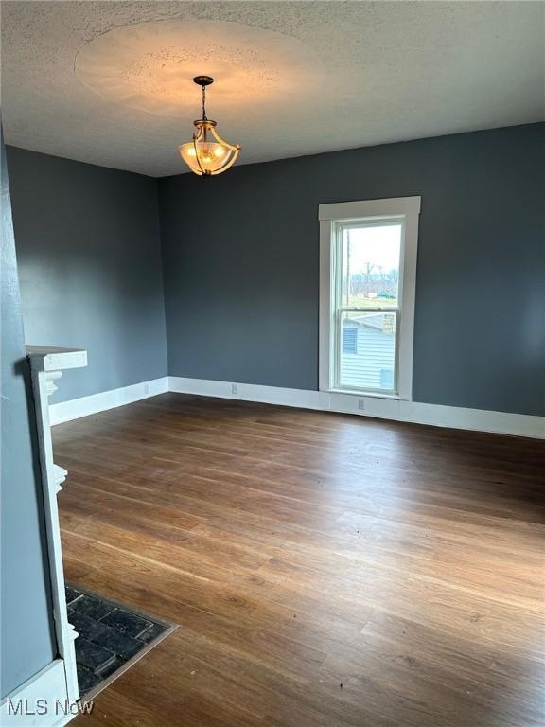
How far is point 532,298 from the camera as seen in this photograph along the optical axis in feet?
13.3

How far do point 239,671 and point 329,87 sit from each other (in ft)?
10.6

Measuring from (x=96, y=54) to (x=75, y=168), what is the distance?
2619 mm

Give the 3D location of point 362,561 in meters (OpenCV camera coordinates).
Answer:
(0.46, 1.01, 2.42)

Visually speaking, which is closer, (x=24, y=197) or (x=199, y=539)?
(x=199, y=539)

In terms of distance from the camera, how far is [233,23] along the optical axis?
2.26m

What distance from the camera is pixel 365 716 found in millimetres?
1567

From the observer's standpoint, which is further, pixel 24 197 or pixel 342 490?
pixel 24 197

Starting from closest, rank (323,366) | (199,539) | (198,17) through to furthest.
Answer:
(198,17)
(199,539)
(323,366)

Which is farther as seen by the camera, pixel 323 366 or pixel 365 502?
pixel 323 366

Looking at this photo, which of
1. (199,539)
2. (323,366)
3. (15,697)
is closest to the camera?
(15,697)

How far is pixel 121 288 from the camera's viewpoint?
5.57 metres

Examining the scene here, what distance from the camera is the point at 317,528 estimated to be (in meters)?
2.76

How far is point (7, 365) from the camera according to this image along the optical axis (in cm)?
135

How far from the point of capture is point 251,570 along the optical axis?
237cm

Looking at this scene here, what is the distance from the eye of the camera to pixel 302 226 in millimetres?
5070

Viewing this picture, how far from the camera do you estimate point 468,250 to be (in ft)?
14.1

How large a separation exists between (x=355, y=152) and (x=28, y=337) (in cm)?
365

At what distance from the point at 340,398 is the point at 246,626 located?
3.32 m

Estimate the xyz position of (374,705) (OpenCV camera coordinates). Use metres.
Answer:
(0.34, 1.15, 1.61)

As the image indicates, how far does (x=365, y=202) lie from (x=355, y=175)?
0.29 m

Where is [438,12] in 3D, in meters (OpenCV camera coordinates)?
(0.77, -1.63, 2.21)

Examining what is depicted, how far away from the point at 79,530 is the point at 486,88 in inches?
149
